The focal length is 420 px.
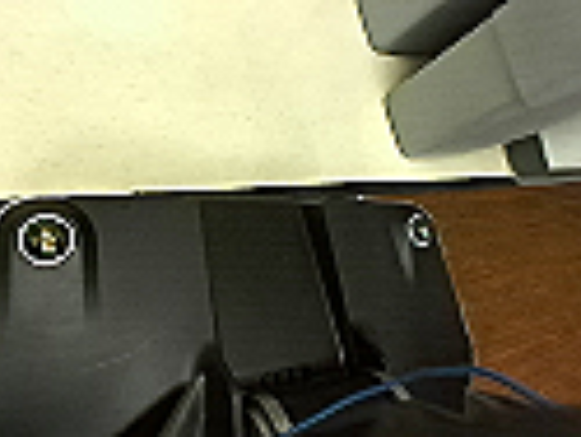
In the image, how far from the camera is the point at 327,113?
3.291 ft

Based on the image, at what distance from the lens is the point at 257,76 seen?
95.3 cm

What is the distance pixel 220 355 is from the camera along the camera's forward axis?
485 millimetres

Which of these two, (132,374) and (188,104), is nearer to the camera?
(132,374)

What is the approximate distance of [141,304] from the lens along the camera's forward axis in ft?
1.523

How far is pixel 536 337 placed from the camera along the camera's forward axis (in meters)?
1.183

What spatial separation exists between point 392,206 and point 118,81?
583 mm

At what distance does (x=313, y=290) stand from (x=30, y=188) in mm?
453

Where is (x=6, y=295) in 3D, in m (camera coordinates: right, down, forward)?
(-0.285, 0.077, 0.406)

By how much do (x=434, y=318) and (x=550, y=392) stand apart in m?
0.732

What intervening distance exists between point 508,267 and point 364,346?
2.639ft

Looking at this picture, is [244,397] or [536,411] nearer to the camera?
[536,411]

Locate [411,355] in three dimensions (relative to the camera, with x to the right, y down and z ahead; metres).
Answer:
(0.172, 0.197, 0.614)

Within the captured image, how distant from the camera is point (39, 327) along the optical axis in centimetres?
41.3

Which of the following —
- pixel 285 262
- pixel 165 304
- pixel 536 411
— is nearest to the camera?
pixel 536 411

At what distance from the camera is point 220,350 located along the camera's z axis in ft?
1.674

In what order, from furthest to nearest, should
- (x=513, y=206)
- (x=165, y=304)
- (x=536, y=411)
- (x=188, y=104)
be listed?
(x=513, y=206) > (x=188, y=104) > (x=165, y=304) > (x=536, y=411)

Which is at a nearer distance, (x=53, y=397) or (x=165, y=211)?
(x=53, y=397)

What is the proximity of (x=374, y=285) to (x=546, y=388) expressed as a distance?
0.831 meters

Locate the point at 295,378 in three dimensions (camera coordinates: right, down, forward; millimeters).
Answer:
(5, 193, 507)

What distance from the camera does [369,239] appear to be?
0.652m

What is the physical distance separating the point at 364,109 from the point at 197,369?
2.551 feet

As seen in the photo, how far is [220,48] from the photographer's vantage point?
0.930 m
